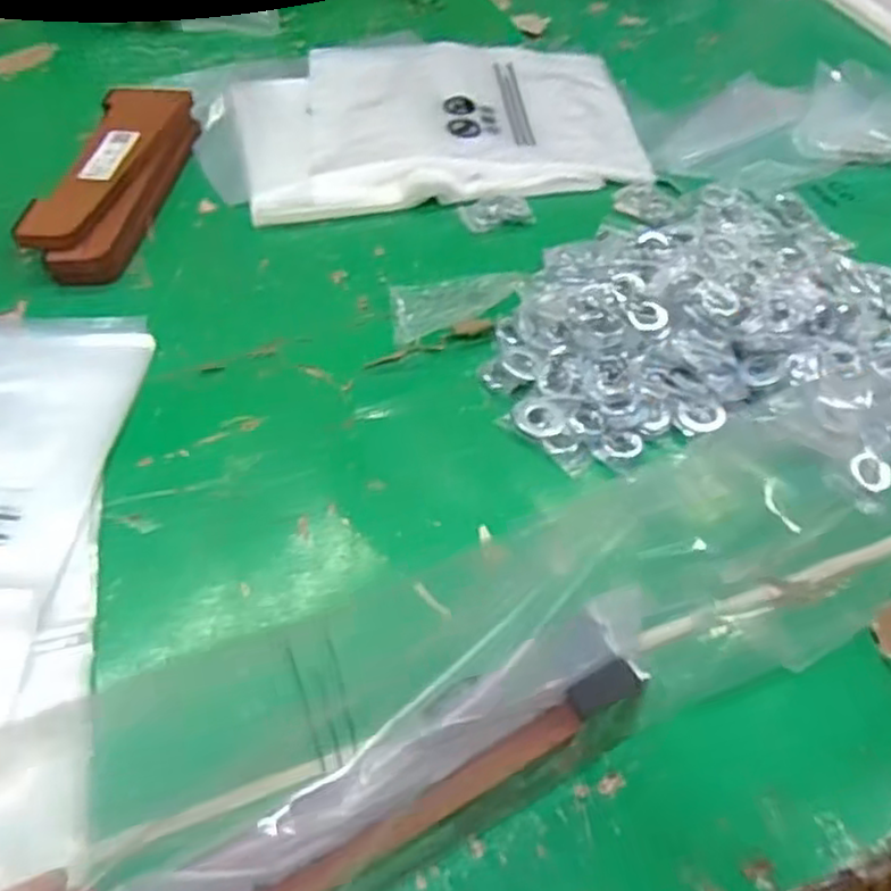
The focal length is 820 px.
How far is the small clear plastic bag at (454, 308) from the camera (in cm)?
67.4
